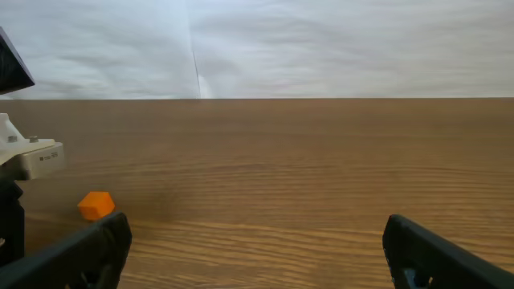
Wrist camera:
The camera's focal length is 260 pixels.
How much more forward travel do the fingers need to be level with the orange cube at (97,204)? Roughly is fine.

approx. 7 in

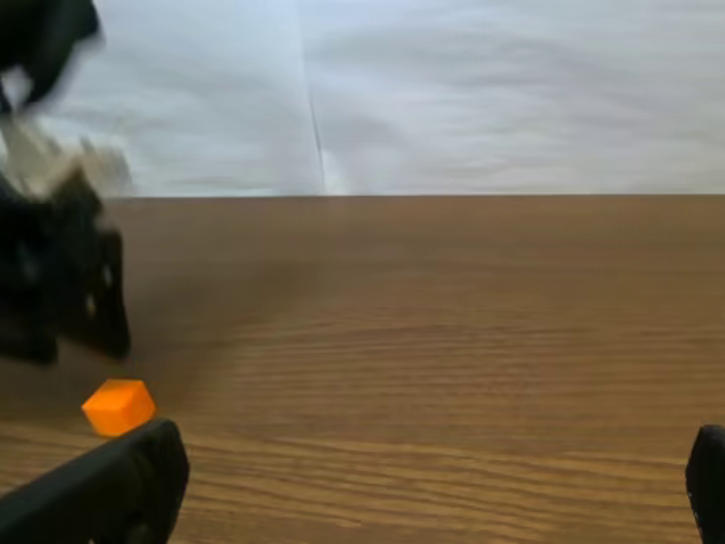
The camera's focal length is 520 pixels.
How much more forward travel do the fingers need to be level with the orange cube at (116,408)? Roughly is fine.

approx. 7 in

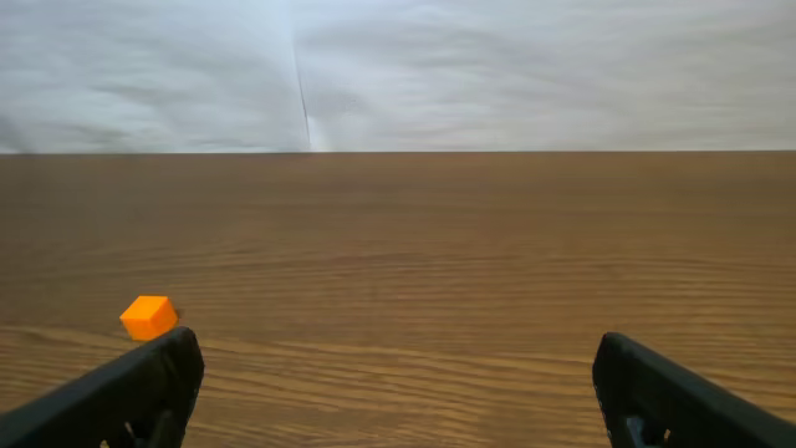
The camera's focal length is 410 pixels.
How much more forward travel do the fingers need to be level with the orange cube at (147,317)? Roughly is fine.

approx. 7 in

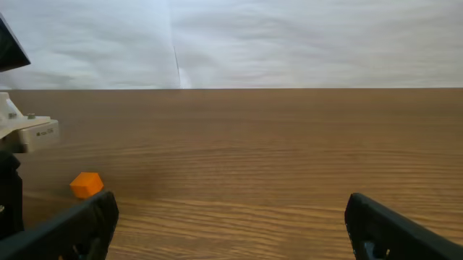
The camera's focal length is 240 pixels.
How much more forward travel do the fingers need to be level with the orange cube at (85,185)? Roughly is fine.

approx. 7 in

